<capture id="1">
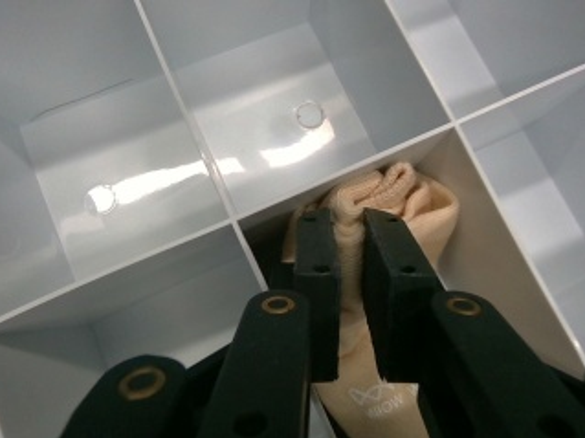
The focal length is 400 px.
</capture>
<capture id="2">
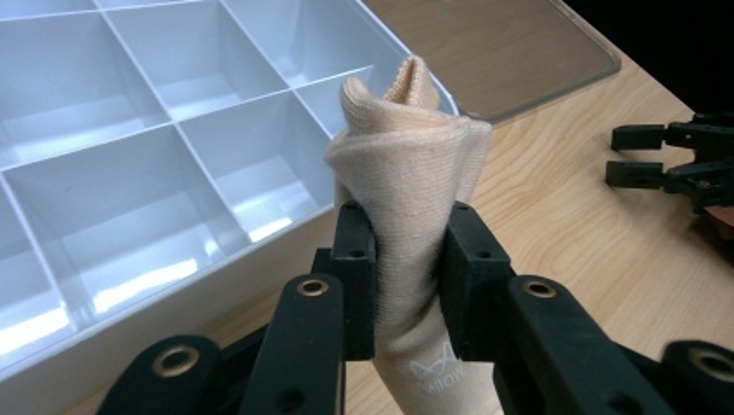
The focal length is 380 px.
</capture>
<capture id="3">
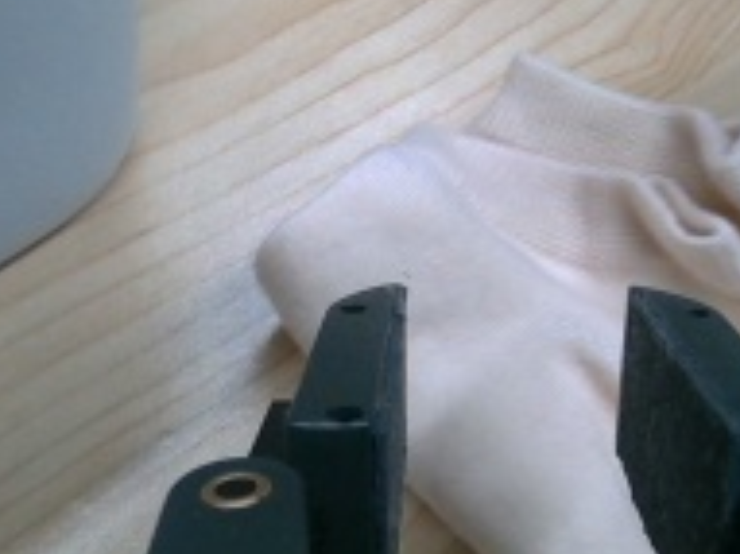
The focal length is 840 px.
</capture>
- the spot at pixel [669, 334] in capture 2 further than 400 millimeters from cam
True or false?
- False
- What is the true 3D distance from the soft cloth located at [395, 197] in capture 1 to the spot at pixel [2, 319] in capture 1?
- ~92 millimeters
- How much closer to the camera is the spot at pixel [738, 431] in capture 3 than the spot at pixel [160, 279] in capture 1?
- 54 millimeters
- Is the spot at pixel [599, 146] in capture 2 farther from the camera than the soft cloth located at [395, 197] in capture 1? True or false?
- True
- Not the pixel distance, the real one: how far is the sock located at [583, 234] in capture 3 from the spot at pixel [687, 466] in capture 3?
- ~91 millimeters
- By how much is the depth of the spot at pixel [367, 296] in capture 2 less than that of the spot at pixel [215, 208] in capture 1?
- 73 millimeters
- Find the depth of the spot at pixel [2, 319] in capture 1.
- ~87 millimeters
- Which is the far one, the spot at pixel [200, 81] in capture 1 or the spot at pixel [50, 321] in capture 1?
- The spot at pixel [200, 81] in capture 1
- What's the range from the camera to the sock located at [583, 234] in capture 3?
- ~162 millimeters
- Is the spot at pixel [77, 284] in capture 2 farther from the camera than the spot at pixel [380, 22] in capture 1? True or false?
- True
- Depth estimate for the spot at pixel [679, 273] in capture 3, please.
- ~161 millimeters
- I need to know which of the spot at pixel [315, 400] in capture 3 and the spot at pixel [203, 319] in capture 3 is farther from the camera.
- The spot at pixel [203, 319] in capture 3
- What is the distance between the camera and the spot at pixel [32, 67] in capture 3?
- ~118 millimeters
